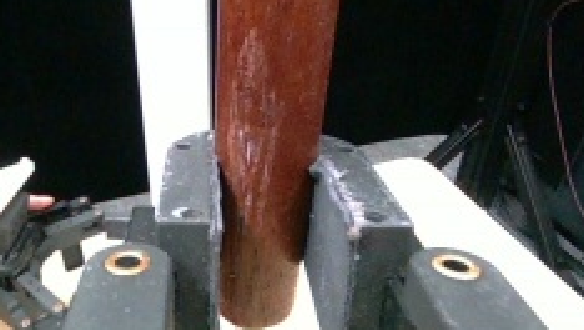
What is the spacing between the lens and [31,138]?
1.124 metres

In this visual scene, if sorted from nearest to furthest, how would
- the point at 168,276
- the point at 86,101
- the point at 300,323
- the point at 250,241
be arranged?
the point at 168,276
the point at 250,241
the point at 300,323
the point at 86,101

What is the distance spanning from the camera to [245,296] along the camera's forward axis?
101 millimetres

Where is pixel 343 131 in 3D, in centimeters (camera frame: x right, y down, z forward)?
(13.2, -9.2, 150.1)

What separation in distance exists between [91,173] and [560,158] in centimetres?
119.5

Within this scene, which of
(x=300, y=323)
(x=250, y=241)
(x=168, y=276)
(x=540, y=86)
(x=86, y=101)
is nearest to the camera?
(x=168, y=276)

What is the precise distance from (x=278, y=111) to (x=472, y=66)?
156.2 centimetres

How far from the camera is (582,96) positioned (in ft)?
4.670

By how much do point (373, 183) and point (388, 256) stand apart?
1.4 cm

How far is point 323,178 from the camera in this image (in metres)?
0.089

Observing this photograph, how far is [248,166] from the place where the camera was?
89mm

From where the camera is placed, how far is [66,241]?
0.409 meters

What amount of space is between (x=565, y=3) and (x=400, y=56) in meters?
0.373

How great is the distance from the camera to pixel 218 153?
9.2 cm

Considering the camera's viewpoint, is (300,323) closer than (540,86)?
Yes

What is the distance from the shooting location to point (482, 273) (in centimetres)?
7.2

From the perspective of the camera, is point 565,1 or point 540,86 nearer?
point 565,1

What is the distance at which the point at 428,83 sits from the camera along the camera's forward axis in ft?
4.994

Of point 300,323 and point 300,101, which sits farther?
point 300,323

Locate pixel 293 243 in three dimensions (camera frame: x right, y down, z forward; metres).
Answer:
(0.000, 0.014, 0.097)

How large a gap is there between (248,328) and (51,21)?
1051mm

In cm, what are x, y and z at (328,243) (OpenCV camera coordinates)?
(0.5, 1.2, 8.6)

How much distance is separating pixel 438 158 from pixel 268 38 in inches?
59.66
